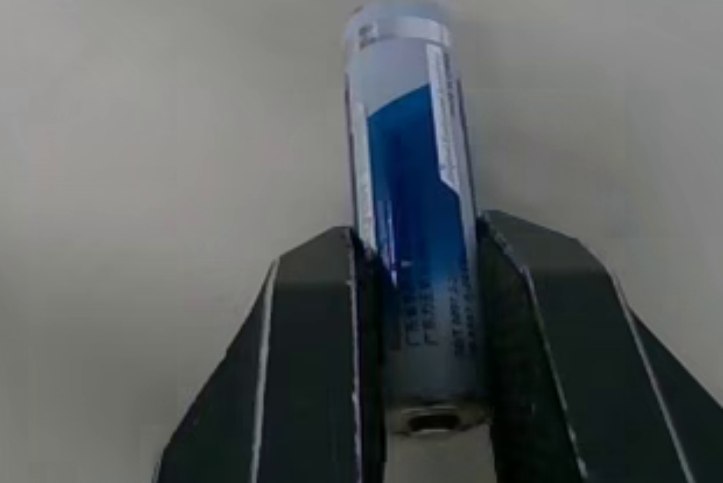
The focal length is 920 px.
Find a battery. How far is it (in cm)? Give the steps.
Pixel: (411, 187)
Opposite edges: (355, 224), (475, 209)
Size in the image = √((475 − 355)² + (224 − 209)²) = 121 px
Actual size ≈ 1.2 cm
Distance = focal length × actual size ÷ size in the image = 920 × 1.2 ÷ 121 = 9.1 cm
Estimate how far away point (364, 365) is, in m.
0.070
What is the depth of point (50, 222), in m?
0.112
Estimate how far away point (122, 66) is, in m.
0.123
